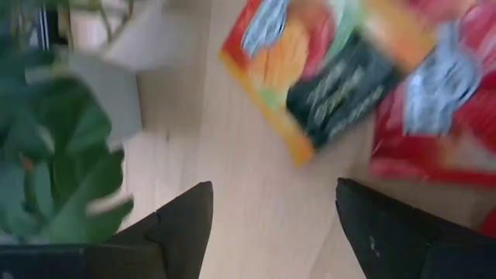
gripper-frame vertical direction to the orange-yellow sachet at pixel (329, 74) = up
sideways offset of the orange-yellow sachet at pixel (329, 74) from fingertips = right 2.2 centimeters
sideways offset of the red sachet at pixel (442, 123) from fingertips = right 5.3 centimeters
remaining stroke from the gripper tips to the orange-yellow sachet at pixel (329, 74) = 0.7 centimeters
